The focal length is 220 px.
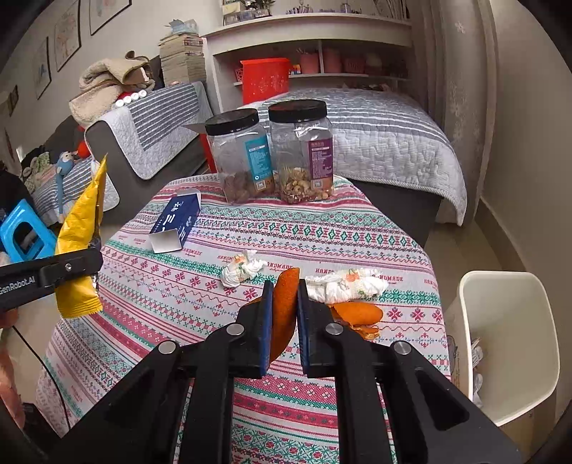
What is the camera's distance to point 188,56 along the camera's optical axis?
808 mm

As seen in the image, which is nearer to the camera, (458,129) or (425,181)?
(425,181)

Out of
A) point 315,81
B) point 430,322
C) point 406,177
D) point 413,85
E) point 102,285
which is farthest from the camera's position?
point 315,81

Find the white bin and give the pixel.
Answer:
(515, 343)

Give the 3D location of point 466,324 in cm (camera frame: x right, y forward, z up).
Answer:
(21.0, 17.7, -10.7)

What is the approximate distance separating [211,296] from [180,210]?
16.2 centimetres

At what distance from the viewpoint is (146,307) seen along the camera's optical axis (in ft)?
0.822

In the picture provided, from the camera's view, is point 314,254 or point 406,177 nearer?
point 314,254

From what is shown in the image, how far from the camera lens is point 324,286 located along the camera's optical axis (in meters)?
0.231

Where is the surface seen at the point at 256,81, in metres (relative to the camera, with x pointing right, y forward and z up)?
(-0.103, 0.619, 0.520)

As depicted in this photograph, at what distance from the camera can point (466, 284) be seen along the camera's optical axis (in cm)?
22.3

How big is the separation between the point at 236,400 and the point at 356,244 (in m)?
0.247

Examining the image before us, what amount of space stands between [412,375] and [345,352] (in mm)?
24

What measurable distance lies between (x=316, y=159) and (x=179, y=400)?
0.335 meters

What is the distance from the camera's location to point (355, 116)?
15.37 inches

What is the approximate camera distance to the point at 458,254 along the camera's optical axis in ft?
1.805

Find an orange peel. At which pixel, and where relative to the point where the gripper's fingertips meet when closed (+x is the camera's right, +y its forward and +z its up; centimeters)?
(285,296), offset (-0.2, -2.5, 0.6)

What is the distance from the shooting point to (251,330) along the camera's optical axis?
77mm

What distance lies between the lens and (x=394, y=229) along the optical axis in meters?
0.300
